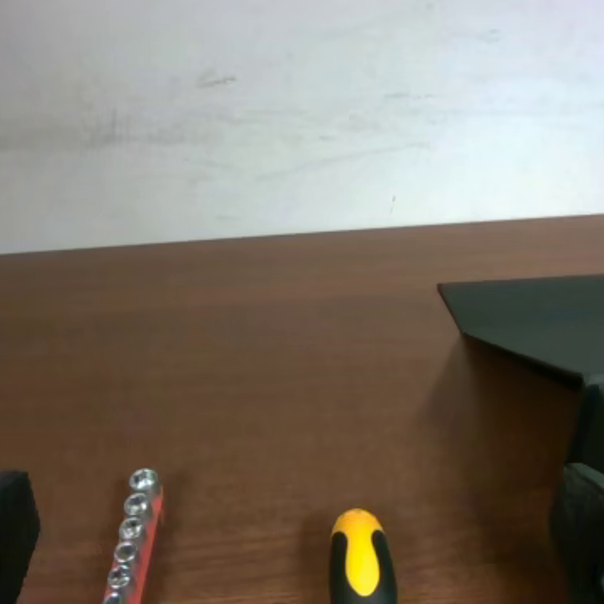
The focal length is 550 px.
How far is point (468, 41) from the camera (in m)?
0.530
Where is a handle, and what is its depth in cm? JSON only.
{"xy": [359, 561], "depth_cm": 23.4}
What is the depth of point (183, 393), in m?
0.382
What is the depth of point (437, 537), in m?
0.278
